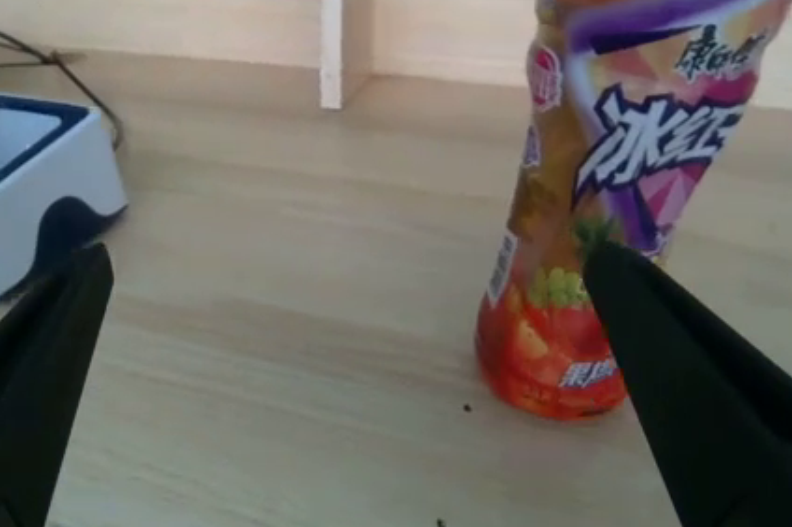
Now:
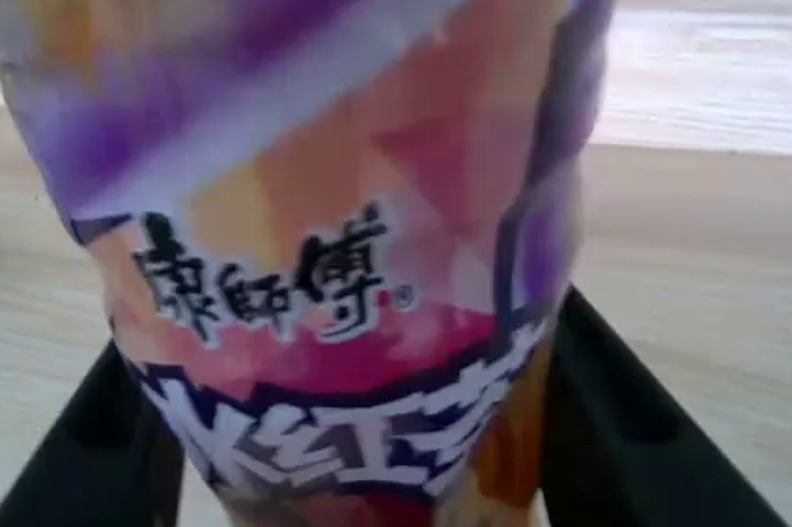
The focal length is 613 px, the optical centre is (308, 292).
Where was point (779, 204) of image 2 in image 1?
[779, 144]
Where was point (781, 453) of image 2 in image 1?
[755, 287]
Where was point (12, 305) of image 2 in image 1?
[191, 190]
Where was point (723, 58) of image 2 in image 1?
hidden
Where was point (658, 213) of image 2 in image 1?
hidden
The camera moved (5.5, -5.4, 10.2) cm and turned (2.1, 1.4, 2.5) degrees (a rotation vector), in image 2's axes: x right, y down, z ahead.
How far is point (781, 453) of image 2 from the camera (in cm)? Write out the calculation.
Same point in image 1: (755, 287)
Lens distortion: small
With the camera's turn undone = (755, 287) rotated by (-2.1, -1.4, -2.5) degrees = (732, 291)
Shift in y = 291 - 453 = -162 px
Pixels from centre = 291 - 292 = -1 px
Depth = (focal length * move down - pixels from centre * move ahead) / shift = (613 * (-5.4) - (-1) * 10.2) / (-162) = (-3310.2 - (-10.2)) / (-162) = -3300 / (-162) = 20.4 cm
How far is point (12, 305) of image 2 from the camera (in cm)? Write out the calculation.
Same point in image 1: (191, 190)
Lens distortion: small
With the camera's turn undone = (191, 190) rotated by (-2.1, -1.4, -2.5) degrees = (172, 218)
Shift in x = 172 - 12 = 160 px
Pixels from centre = 172 - 308 = -136 px
Depth = (focal length * move right - pixels from centre * move ahead) / shift = (613 * 5.5 - (-136) * 10.2) / 160 = (3371.5 - (-1387.2)) / 160 = 4758.7 / 160 = 29.7 cm
